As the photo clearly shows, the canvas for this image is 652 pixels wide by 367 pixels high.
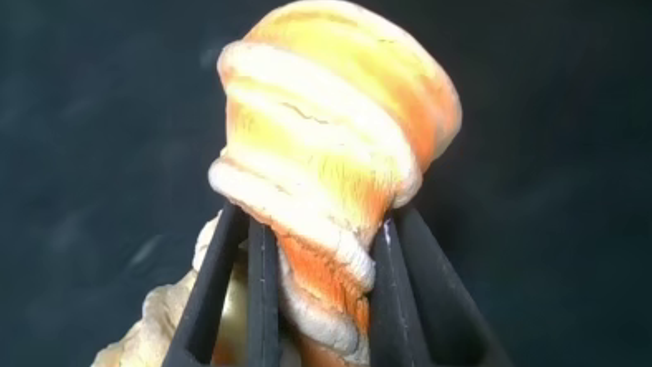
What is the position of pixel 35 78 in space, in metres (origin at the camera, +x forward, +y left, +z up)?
(0.180, 0.101, 0.037)

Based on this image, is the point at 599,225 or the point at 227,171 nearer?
the point at 227,171

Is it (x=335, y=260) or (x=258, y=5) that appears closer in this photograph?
(x=335, y=260)

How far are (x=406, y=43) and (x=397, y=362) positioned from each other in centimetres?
5.7

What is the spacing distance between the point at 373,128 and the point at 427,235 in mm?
22

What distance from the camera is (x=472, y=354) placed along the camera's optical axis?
8.0cm

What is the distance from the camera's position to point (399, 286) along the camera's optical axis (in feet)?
0.29

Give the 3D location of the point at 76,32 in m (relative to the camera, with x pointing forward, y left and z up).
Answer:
(0.181, 0.086, 0.052)

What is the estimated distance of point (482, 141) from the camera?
0.19 meters

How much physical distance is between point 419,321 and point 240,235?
0.04m

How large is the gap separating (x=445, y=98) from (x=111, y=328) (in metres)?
0.14

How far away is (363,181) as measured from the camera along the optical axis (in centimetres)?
9.6

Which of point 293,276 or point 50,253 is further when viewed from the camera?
point 50,253

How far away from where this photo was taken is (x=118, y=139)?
18.2cm

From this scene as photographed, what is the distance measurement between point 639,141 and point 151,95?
167 mm

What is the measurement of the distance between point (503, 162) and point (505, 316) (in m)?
0.05

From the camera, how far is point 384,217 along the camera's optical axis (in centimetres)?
10.2

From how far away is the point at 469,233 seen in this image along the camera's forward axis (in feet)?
0.62

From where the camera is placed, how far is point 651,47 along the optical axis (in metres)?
0.20

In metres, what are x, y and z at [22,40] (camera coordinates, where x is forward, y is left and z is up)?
(0.180, 0.105, 0.050)

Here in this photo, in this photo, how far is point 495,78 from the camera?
19.1 cm
